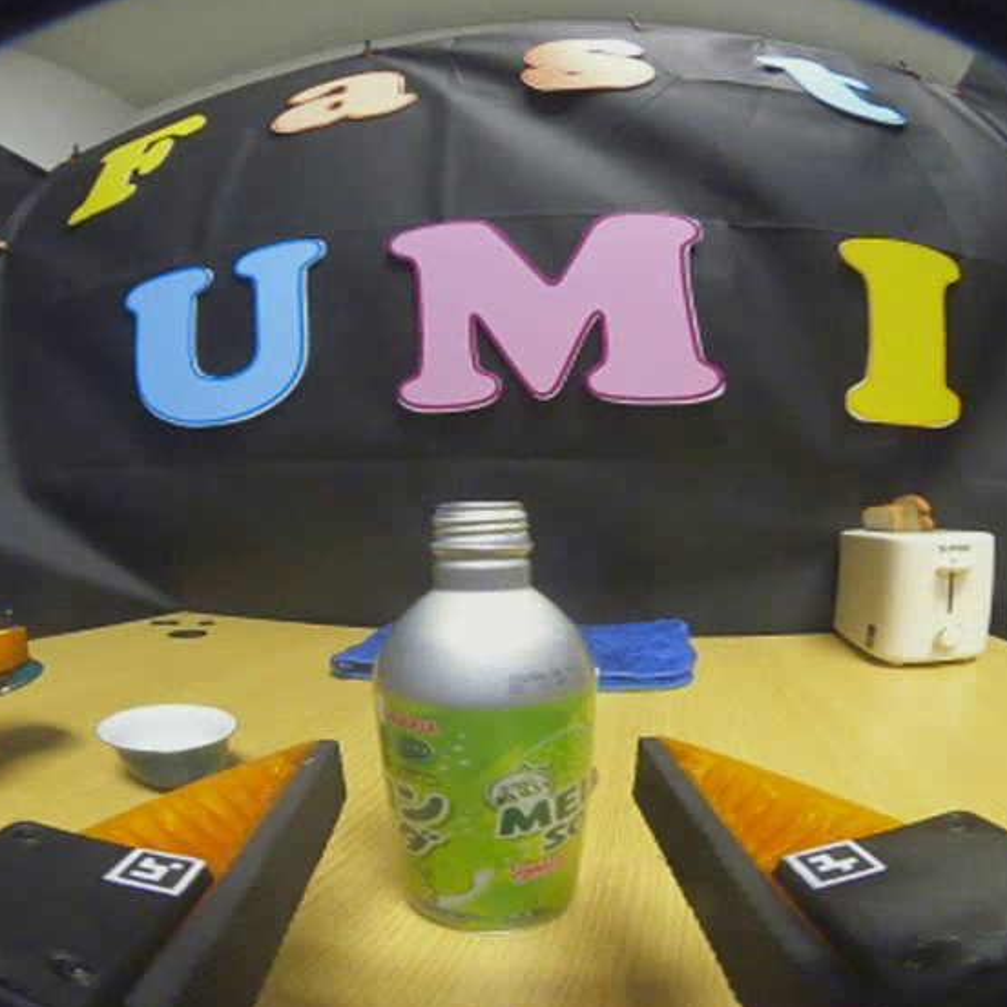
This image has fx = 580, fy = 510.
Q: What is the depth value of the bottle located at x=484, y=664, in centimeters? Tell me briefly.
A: 13.4 centimeters from the camera.
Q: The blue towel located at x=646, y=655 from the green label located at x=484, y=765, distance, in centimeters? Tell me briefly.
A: approx 40.2 centimeters
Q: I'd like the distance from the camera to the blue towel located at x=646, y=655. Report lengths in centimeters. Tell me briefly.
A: Maybe 50.5 centimeters.
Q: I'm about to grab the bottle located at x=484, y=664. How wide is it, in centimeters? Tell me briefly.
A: Around 5.6 centimeters, I'd say.
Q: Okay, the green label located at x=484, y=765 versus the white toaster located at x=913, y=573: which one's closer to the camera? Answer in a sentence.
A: That would be the green label.
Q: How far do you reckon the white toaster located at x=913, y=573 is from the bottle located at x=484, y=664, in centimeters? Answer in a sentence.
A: That's roughly 44.9 centimeters.
